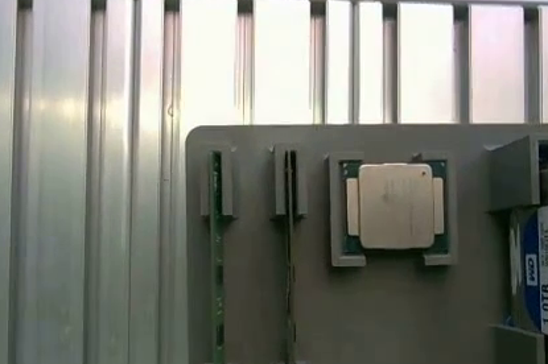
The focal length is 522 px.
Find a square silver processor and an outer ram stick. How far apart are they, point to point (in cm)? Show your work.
Square silver processor: at (395, 203), depth ≈ 26.0 cm
Outer ram stick: at (217, 301), depth ≈ 25.1 cm
Offset across the image ≈ 10.1 cm
Depth offset = 26.0 - 25.1 = 0.9 cm
Straight-line distance = sqrt(offset across the image^2 + depth offset^2) = sqrt(10.1^2 + 0.9^2) = 10.1 cm
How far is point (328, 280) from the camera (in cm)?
27.1
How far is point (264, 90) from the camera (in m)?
0.28
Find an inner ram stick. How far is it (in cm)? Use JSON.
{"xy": [288, 288], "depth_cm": 26.7}
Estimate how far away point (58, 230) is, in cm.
27.4
